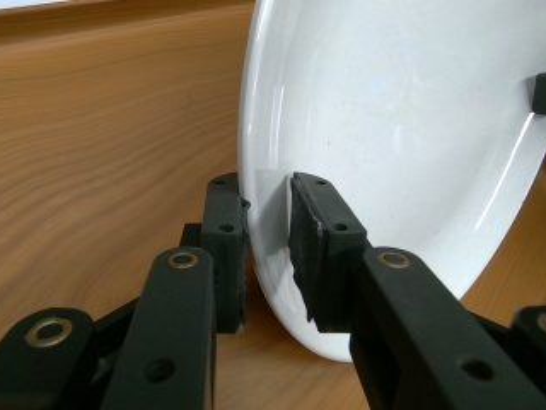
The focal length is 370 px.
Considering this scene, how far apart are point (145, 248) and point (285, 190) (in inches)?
2.48

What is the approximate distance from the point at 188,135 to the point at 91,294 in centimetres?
8.0

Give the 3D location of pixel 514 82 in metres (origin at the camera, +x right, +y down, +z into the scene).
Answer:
(0.116, -0.059, 0.188)

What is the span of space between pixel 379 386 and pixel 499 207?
180 mm

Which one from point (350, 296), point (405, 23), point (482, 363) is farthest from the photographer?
point (405, 23)

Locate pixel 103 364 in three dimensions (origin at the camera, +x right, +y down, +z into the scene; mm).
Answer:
(-29, 27, 60)

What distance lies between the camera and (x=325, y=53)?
0.373 feet

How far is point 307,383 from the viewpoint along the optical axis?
5.79 inches

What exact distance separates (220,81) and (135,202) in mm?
83

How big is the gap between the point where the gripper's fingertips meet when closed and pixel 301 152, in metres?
0.02

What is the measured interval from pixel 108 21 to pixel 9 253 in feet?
0.38

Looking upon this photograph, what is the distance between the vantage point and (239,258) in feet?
0.26

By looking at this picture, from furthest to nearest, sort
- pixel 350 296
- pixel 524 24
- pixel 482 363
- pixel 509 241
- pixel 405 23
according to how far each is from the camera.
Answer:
pixel 509 241 → pixel 524 24 → pixel 405 23 → pixel 350 296 → pixel 482 363

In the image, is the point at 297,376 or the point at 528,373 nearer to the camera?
the point at 528,373

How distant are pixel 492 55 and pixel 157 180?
160 millimetres

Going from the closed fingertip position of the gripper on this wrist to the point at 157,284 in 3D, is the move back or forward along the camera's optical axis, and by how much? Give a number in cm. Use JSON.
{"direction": "back", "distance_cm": 4.8}

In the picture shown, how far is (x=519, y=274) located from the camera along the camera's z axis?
0.791 ft

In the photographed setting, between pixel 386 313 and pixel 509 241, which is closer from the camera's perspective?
pixel 386 313

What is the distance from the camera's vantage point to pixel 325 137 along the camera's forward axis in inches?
5.06

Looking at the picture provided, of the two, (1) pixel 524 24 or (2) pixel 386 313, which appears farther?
(1) pixel 524 24

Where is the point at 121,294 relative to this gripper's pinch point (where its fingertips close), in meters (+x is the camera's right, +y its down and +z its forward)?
(-0.054, 0.030, 0.015)

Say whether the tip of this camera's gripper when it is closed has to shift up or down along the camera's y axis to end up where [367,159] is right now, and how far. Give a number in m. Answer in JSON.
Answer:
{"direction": "up", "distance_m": 0.020}

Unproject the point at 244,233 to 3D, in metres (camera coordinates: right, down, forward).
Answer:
(-0.007, 0.007, 0.091)

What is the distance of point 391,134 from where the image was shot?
0.513 ft

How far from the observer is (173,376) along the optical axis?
4.7 cm

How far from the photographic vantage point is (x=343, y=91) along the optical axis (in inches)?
5.03

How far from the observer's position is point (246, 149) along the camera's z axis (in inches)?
3.80
